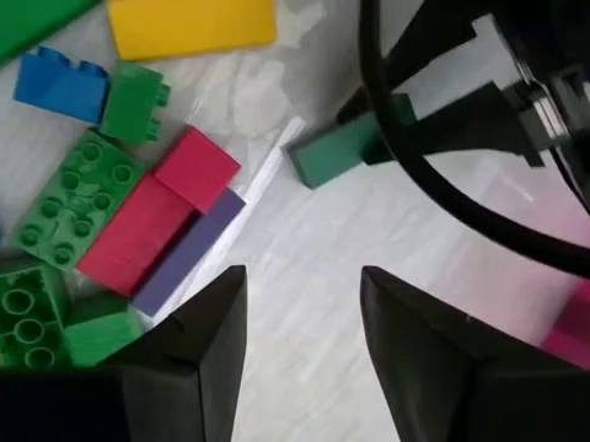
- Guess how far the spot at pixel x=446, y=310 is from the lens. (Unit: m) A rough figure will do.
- Roughly 0.08 meters.
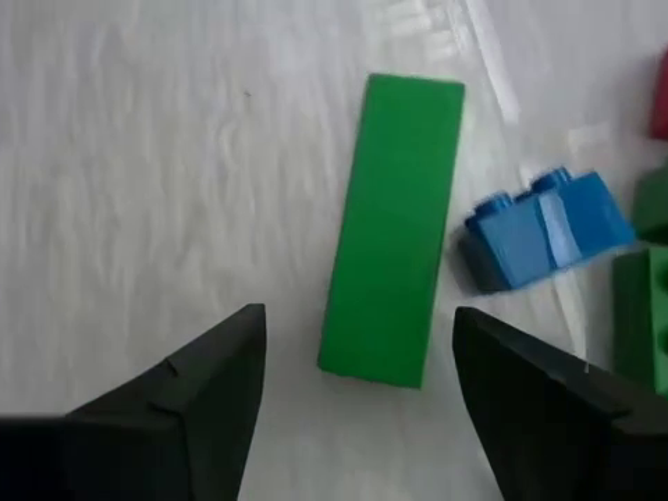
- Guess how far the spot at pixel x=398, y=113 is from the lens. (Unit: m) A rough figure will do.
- Roughly 0.14 meters.
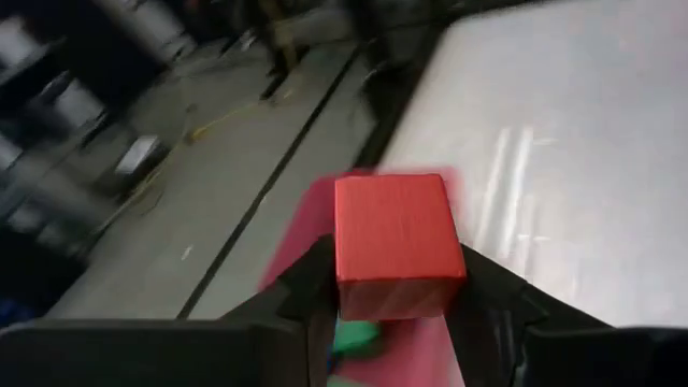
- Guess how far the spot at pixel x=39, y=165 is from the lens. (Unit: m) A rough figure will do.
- Roughly 2.82 meters.
